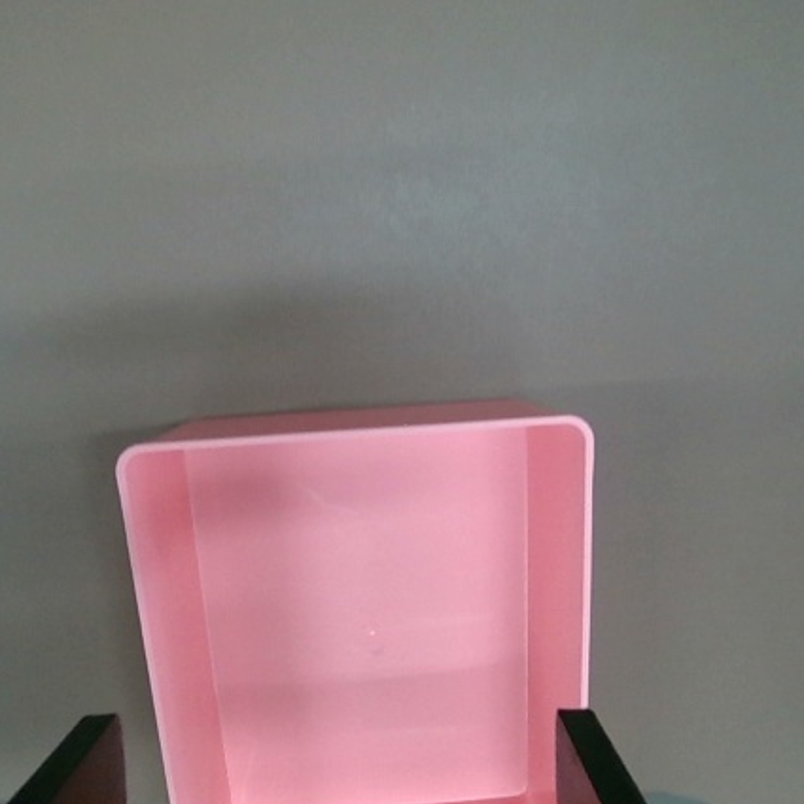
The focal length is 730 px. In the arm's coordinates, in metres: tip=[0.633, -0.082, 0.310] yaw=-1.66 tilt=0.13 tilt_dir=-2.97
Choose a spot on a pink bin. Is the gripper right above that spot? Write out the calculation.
Pink bin: pixel (366, 577)
Spot straight below the gripper: (349, 435)
Offset right in the picture ≈ 0.008 m
Offset up in the picture ≈ -0.099 m
Picture right, in the arm's axes = (cos(yaw), sin(yaw)) = (cos(-1.66), sin(-1.66)) = (-0.089, -0.996)
Picture up, in the arm's axes = (-sin(yaw), cos(yaw)) = (0.996, -0.089)
Move = offset right · picture right + offset up · picture up = 0.008 · (-0.089, -0.996) + (-0.099) · (0.996, -0.089) = (-0.099, 0.001) m
New position = tip + move = (0.633, -0.082) + (-0.099, 0.001) = (0.534, -0.081) m
Distance to move = √((-0.099)² + 0.001²) = 0.099 m
Lined up (within 0.02 m)? 0.099 ≥ 0.02, so no
